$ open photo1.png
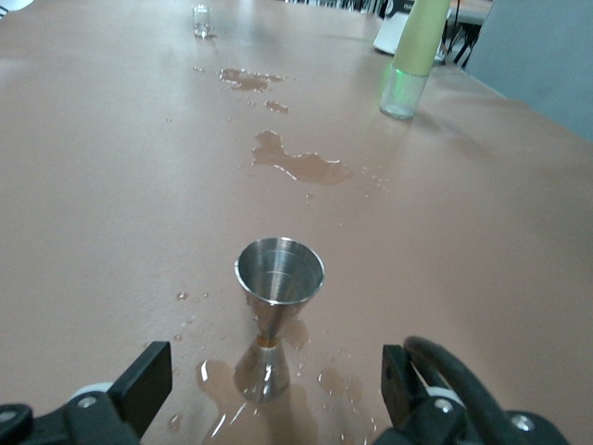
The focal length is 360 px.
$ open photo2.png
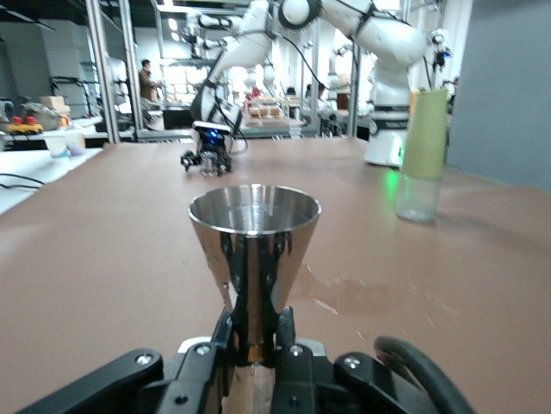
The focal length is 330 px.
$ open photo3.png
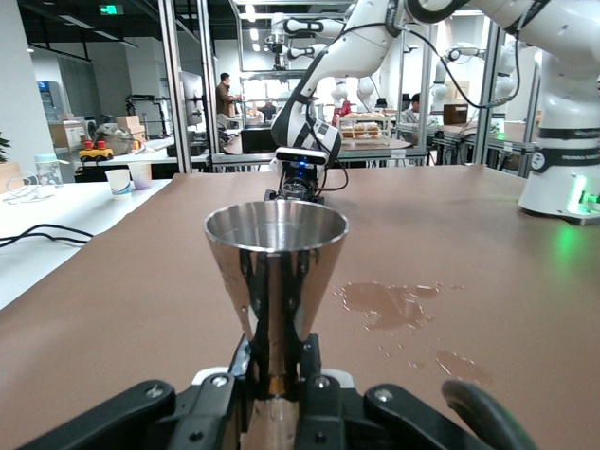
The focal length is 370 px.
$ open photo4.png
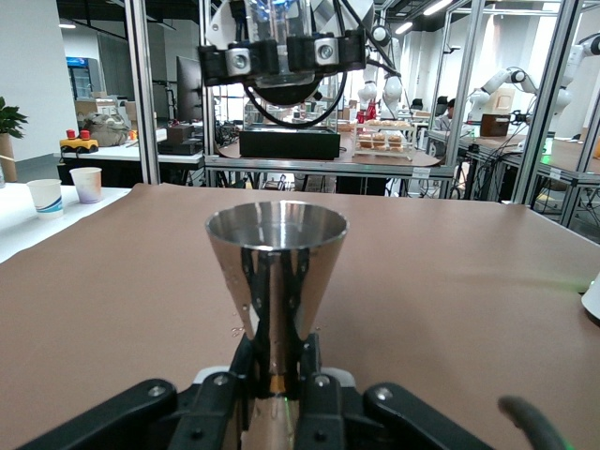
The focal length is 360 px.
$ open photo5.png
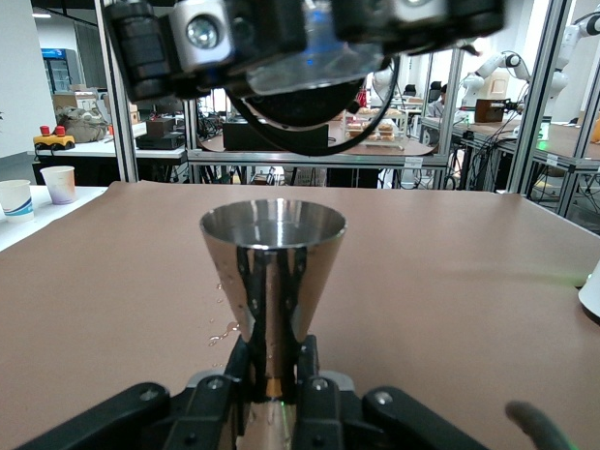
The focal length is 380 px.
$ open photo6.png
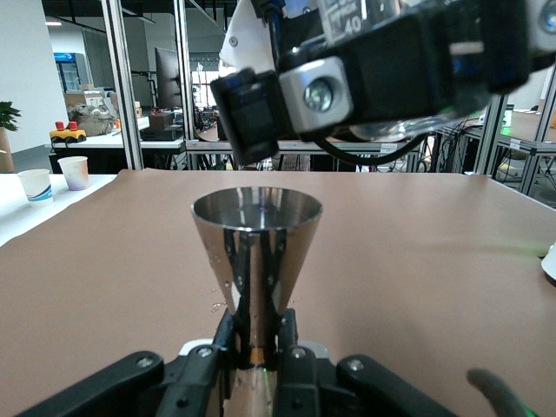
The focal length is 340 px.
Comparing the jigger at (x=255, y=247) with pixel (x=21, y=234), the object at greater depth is pixel (x=21, y=234).
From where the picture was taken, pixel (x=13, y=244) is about 63.4 centimetres away.
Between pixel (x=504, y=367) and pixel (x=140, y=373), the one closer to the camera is pixel (x=140, y=373).
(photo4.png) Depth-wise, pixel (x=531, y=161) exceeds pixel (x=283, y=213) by 93.5 centimetres.
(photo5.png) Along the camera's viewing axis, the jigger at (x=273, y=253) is 10.1 centimetres out.
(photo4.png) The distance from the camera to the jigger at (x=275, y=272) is 10.4 centimetres.
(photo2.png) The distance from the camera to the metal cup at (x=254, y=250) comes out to 10.3 centimetres.
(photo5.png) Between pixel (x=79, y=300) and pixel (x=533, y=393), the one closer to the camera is pixel (x=533, y=393).
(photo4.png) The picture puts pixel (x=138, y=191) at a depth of 107.5 centimetres.
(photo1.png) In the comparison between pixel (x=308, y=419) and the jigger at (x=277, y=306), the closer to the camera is the jigger at (x=277, y=306).
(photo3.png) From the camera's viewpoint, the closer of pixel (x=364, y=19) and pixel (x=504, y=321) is pixel (x=504, y=321).
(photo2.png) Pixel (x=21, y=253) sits 50.7 centimetres from the camera.
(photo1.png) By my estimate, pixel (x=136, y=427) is 12.3 centimetres from the camera.
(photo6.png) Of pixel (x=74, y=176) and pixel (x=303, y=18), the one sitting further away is pixel (x=74, y=176).
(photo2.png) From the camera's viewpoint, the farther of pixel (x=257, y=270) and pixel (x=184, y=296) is pixel (x=184, y=296).
